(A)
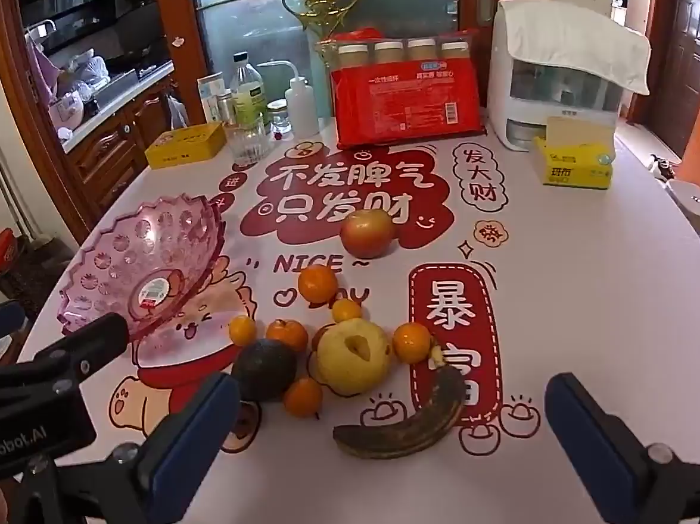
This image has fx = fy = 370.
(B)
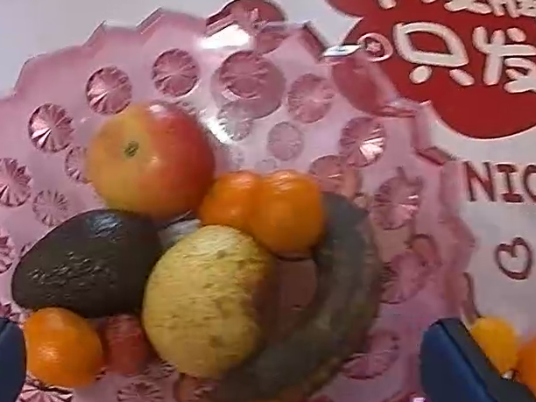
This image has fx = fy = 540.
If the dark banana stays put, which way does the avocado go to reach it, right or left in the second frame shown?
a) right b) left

a) right

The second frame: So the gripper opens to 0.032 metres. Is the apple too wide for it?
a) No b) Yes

b) Yes

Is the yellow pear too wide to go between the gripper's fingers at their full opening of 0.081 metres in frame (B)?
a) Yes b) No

b) No

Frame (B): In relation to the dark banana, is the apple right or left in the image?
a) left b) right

a) left

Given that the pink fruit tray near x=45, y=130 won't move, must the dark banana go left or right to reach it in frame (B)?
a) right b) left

b) left

